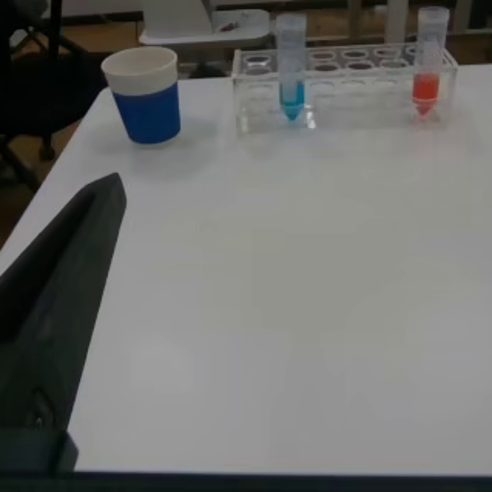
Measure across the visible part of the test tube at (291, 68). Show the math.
Real size ≈ 10.9 cm
Endpoints: (291, 14), (291, 119)
Size in pixels = 119 - 14 = 105 px
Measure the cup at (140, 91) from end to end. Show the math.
Real size ≈ 10.5 cm
Endpoints: (138, 48), (143, 144)
Size in pixels = sqrt((143 - 138)^2 + (144 - 48)^2) = 96 px
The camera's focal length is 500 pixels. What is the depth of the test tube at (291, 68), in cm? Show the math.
Distance from the camera = focal length * real size / size in pixels = 500 * 10.9 / 105 = 51.9 cm
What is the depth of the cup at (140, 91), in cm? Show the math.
Distance from the camera = focal length * real size / size in pixels = 500 * 10.5 / 96 = 54.7 cm
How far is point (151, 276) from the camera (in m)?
0.40
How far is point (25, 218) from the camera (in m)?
0.46
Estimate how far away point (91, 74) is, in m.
1.47
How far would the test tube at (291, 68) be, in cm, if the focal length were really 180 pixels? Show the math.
Distance from the camera = focal length * real size / size in pixels = 180 * 10.9 / 105 = 18.7 cm
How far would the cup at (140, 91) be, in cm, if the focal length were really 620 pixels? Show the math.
Distance from the camera = focal length * real size / size in pixels = 620 * 10.5 / 96 = 67.8 cm
